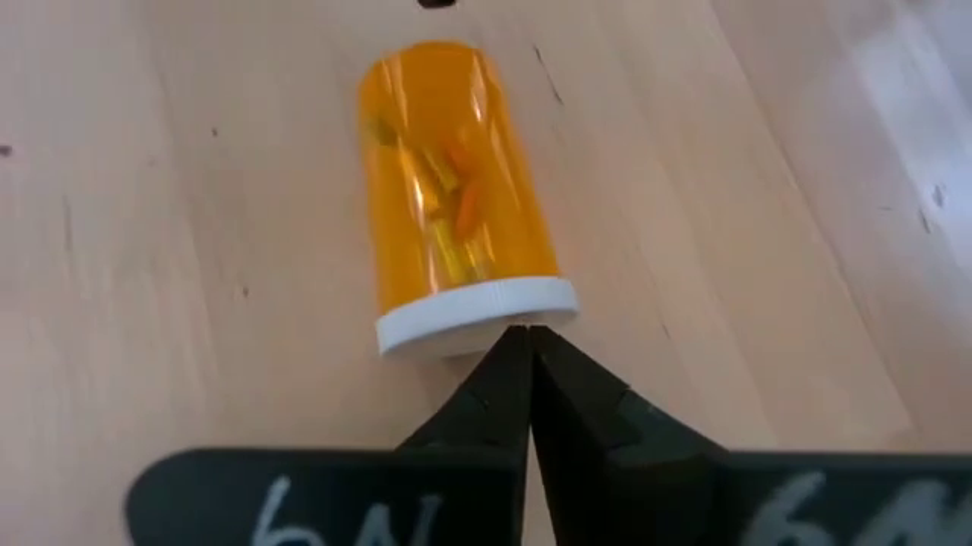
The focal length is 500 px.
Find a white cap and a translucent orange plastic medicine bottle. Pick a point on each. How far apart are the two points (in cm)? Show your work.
White cap: pixel (450, 325), depth ≈ 9.9 cm
Translucent orange plastic medicine bottle: pixel (471, 279), depth ≈ 10.3 cm
Offset across the image ≈ 1.0 cm
Depth offset = 10.3 − 9.9 = 0.4 cm
Distance = √(offset across the image² + depth offset²) = √(1.0² + 0.4²) = 1.1 cm
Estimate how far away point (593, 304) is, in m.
0.143
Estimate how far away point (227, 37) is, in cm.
14.4
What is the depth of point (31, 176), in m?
0.124
